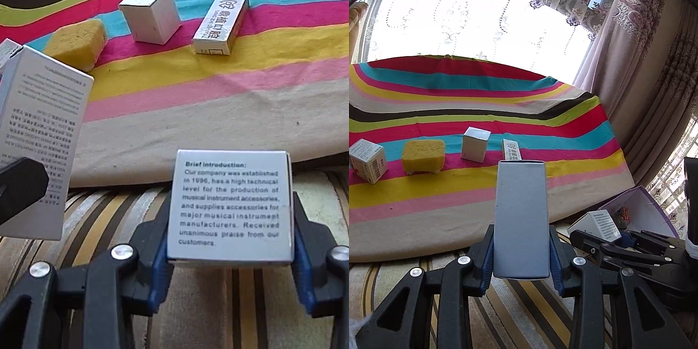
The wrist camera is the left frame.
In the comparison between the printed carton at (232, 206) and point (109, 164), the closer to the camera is the printed carton at (232, 206).
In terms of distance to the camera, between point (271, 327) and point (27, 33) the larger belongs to point (27, 33).
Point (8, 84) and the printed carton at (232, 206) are 9.6 cm apart.
